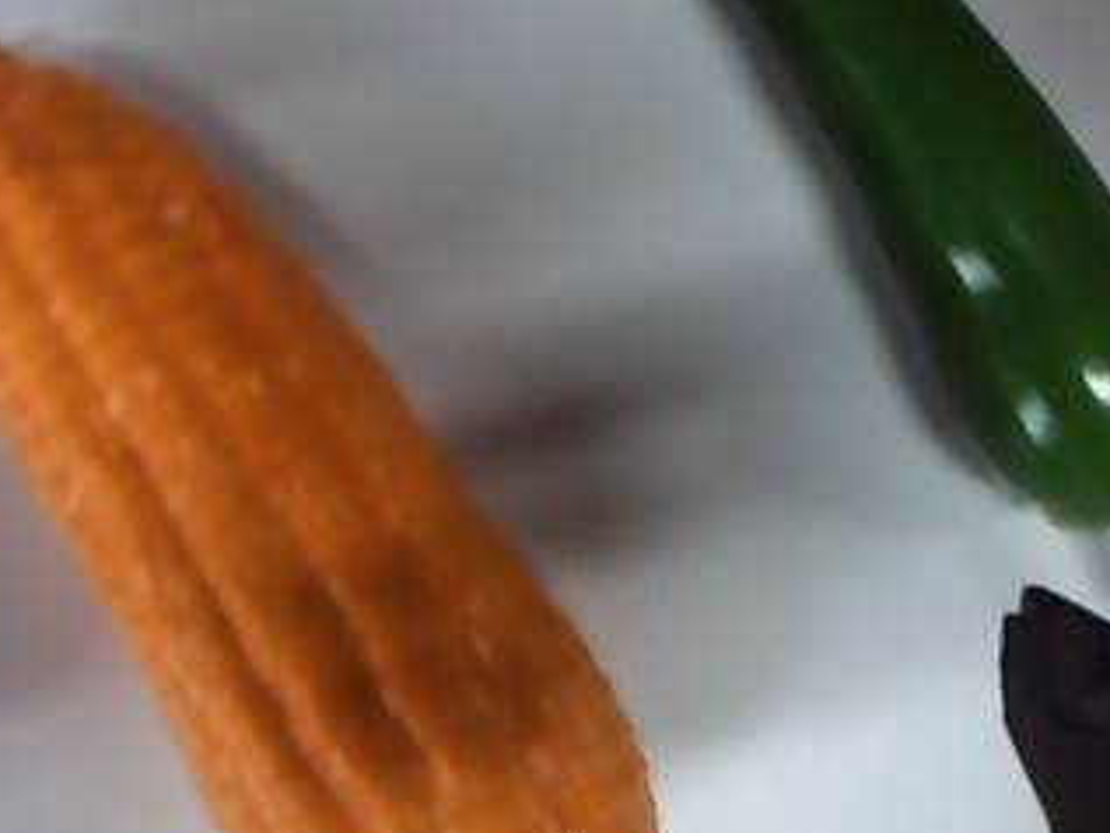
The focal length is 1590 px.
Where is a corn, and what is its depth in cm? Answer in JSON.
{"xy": [404, 736], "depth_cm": 16.1}
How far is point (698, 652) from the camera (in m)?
0.226
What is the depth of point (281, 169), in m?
0.233
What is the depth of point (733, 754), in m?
0.225
